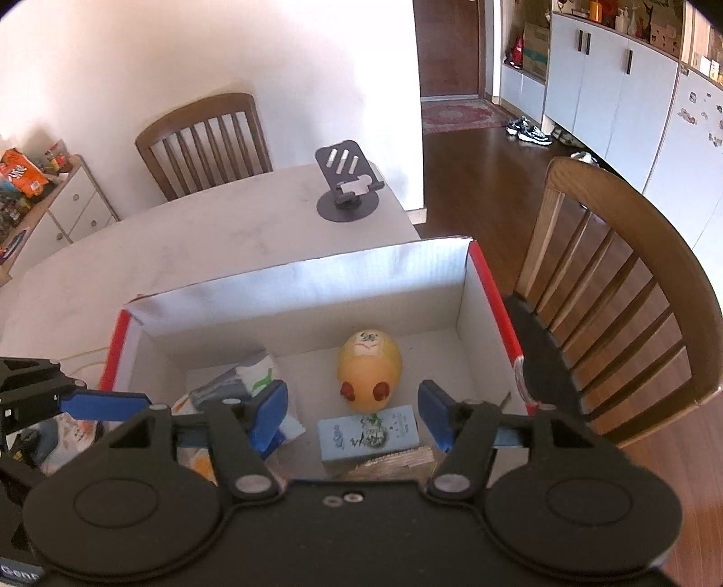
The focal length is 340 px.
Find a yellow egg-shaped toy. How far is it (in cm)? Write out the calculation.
Position in the image: (370, 359)
Endpoints: (337, 371), (401, 371)
Apparent span = 401 - 337 = 64 px
Real span: about 4.4 cm
Distance from the camera = focal length * real span / apparent span = 340 * 4.4 / 64 = 23.4 cm
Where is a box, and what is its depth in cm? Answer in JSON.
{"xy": [430, 294], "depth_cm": 26.0}
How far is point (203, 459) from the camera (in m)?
0.19
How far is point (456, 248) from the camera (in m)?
0.22
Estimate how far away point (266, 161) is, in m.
1.04
